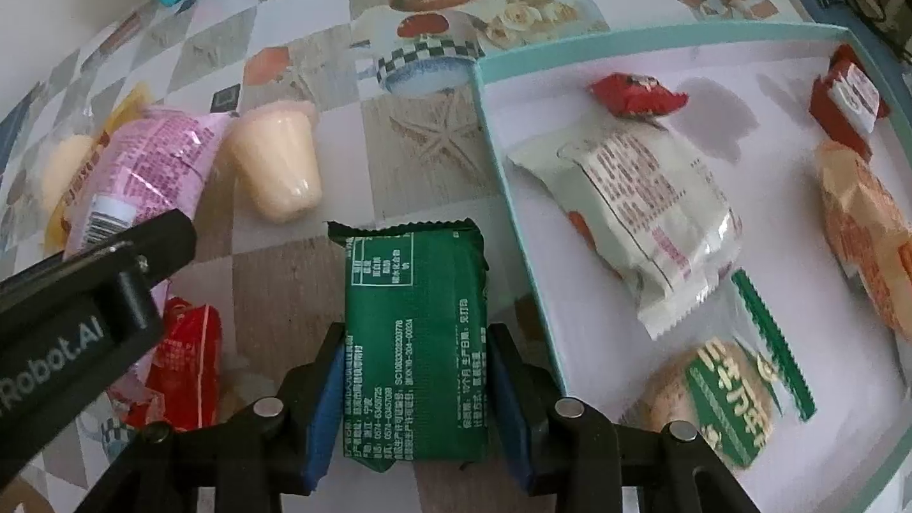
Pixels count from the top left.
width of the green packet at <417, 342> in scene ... 3.9 cm
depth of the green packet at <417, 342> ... 10.3 cm
